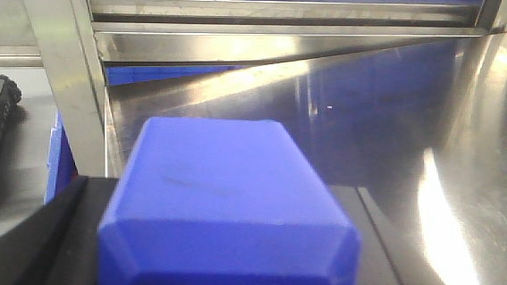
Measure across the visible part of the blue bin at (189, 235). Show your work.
True size ≈ 4.1 cm
Endpoints: (98, 235), (358, 235)
Apparent size = 358 - 98 = 260 px
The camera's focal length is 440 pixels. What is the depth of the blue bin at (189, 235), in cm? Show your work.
Depth = focal length × true size / apparent size = 440 × 4.1 / 260 = 6.9 cm
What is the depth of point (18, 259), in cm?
7.5
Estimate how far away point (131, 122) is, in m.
0.492
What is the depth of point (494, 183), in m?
0.408
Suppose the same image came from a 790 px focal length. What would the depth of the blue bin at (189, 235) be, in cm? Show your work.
Depth = focal length × true size / apparent size = 790 × 4.1 / 260 = 12.5 cm
